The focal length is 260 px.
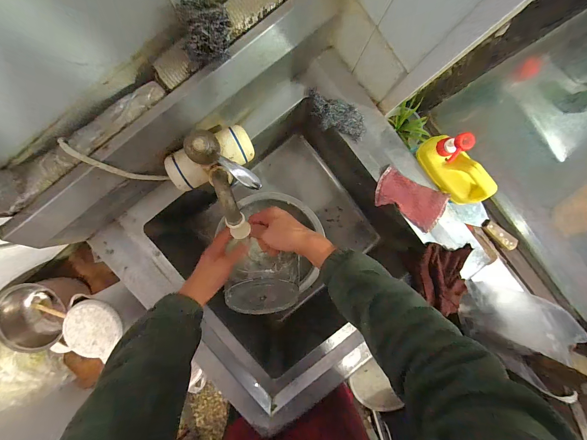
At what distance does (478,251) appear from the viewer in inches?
20.91

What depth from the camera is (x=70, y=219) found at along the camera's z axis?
1.300ft

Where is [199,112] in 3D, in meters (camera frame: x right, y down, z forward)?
(-0.140, -0.159, 0.385)

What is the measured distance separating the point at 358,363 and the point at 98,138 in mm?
599

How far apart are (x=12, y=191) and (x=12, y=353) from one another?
2.005 ft

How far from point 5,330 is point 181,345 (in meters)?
0.64

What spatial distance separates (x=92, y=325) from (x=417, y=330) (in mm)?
648

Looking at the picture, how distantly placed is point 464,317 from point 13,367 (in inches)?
47.51

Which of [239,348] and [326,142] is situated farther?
[326,142]

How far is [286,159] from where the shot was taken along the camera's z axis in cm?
73.5

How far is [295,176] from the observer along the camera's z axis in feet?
2.47

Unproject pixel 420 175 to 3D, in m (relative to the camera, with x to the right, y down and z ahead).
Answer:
(0.251, -0.087, 0.511)

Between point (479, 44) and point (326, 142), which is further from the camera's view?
point (326, 142)

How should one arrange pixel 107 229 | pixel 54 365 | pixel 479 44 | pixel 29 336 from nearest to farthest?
1. pixel 479 44
2. pixel 107 229
3. pixel 29 336
4. pixel 54 365

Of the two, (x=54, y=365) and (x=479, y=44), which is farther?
(x=54, y=365)

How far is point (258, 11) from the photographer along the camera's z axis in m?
0.36

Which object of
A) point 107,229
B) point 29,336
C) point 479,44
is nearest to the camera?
point 479,44

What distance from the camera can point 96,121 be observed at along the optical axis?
1.200 feet

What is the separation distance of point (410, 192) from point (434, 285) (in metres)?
0.19

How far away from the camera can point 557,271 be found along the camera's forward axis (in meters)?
0.68

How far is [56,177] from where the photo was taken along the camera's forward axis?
0.35m

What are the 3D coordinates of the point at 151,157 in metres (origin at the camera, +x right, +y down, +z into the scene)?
(-0.216, -0.096, 0.396)

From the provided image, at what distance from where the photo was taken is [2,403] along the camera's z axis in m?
0.65
